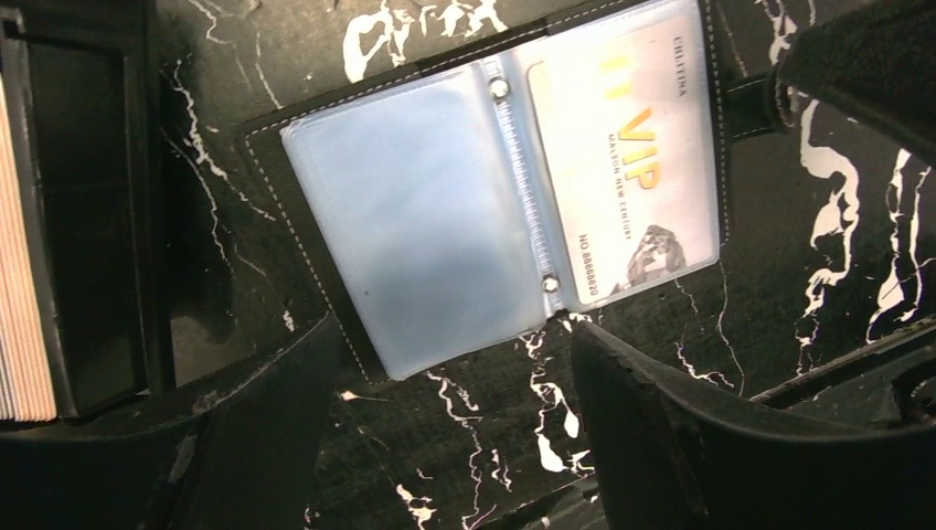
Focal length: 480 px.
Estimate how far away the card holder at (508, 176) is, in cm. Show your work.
Actual span ≈ 15.0 cm
Edges: (305, 258), (719, 110)
Apparent span = sqrt((719 - 305)^2 + (258 - 110)^2) = 440 px
Depth = focal length * actual span / apparent span = 480 * 15.0 / 440 = 16.4 cm
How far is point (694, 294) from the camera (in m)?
0.20
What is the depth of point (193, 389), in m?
0.09
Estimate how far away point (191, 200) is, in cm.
14.9
